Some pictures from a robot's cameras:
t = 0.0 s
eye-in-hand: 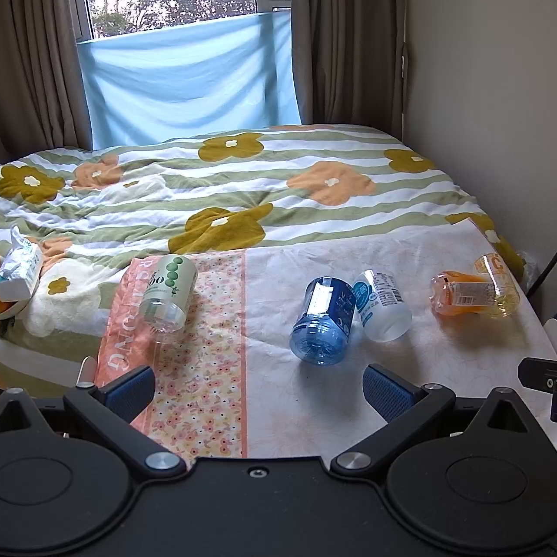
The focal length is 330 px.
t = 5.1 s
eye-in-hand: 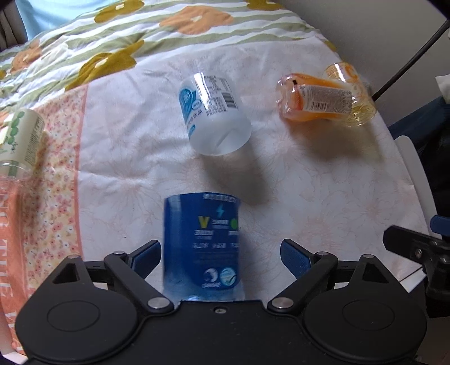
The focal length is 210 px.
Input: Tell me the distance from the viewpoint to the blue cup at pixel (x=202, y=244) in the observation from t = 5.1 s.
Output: 13.2cm.
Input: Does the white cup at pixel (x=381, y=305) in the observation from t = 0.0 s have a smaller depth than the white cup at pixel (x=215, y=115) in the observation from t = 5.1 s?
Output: No.
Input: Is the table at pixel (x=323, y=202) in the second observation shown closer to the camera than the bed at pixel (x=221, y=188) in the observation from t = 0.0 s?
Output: Yes.
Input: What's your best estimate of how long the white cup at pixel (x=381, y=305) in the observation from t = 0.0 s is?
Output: 9.1cm.
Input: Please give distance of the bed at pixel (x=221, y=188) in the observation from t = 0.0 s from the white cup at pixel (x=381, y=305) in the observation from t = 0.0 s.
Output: 79.8cm.
